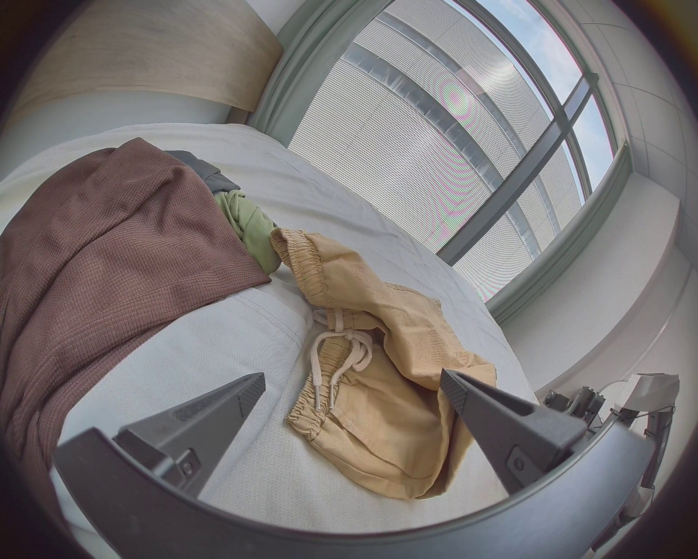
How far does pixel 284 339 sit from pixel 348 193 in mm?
820

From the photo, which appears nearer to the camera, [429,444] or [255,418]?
[255,418]

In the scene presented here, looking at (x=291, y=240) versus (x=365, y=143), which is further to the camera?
(x=365, y=143)

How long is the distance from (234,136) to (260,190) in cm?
43.8

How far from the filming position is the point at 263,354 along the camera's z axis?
13.3 centimetres

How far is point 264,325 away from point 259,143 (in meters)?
0.81

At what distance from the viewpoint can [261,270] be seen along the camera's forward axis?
0.19 m

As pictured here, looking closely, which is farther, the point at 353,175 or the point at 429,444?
the point at 353,175

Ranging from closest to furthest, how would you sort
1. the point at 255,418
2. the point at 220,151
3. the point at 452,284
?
the point at 255,418
the point at 220,151
the point at 452,284

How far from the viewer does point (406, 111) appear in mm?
839

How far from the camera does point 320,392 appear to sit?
147 millimetres

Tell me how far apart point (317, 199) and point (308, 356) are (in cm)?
44.1

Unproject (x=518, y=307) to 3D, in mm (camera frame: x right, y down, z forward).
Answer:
(1651, 263, 1443)

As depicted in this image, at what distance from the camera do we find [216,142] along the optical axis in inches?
15.27

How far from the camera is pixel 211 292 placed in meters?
0.13

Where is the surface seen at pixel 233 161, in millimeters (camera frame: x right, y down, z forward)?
(-278, -288, 366)

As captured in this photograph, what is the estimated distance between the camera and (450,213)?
1231 mm

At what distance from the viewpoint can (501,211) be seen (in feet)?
3.53

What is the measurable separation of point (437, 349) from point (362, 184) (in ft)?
3.69

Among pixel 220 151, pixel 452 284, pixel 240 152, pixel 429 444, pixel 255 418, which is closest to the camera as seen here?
pixel 255 418

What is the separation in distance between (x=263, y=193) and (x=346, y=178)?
86.8 cm

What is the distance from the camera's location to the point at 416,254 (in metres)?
0.79

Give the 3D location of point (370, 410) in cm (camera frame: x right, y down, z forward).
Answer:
(2.1, 12.8, 16.3)
